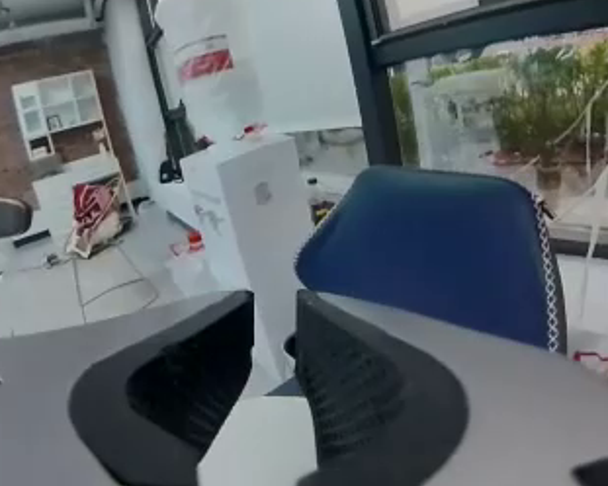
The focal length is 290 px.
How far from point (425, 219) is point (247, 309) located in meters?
0.37

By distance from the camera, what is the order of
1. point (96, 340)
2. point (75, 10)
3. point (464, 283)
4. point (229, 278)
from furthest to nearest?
point (75, 10), point (229, 278), point (464, 283), point (96, 340)

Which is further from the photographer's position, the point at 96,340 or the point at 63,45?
the point at 63,45

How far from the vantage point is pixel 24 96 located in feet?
7.85

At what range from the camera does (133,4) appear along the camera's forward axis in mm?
2239

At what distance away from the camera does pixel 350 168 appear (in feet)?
4.60

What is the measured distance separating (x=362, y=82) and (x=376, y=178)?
2.153 ft

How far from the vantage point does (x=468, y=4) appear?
633 millimetres

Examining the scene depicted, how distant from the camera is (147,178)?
344.2 centimetres

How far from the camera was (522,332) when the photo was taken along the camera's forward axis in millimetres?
309

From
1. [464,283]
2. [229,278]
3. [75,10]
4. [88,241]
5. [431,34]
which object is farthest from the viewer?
[75,10]

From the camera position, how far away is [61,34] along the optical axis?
2412 mm

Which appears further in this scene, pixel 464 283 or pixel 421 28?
pixel 421 28

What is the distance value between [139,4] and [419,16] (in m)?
3.24

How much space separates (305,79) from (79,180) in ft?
10.74

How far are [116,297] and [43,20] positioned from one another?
3.56m

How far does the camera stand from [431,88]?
2.995 ft

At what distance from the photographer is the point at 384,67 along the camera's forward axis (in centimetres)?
91.9

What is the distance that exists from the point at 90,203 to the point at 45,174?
8.412 feet

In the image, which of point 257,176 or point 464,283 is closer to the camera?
point 464,283

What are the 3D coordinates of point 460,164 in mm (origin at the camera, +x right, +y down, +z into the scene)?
(576, -255, 1007)

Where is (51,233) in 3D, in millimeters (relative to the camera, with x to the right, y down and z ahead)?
(-2842, 81, 2796)

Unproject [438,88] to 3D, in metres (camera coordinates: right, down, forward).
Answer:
(0.485, -0.504, 0.893)
